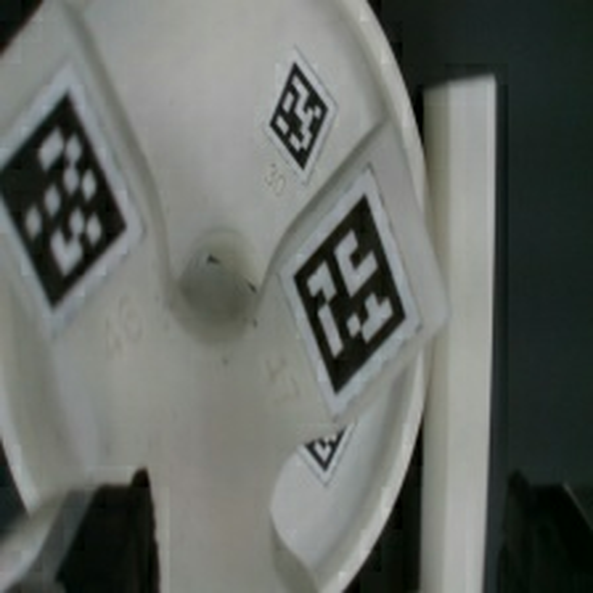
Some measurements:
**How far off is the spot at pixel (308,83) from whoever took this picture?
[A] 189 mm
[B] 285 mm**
[A]

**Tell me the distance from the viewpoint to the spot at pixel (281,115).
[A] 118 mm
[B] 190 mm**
[B]

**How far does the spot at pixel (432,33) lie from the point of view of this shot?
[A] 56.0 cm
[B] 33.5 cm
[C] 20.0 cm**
[C]

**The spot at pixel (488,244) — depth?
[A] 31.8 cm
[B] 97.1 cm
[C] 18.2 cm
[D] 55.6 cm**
[C]

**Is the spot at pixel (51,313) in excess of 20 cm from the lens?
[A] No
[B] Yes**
[A]

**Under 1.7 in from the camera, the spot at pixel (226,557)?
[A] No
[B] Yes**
[A]

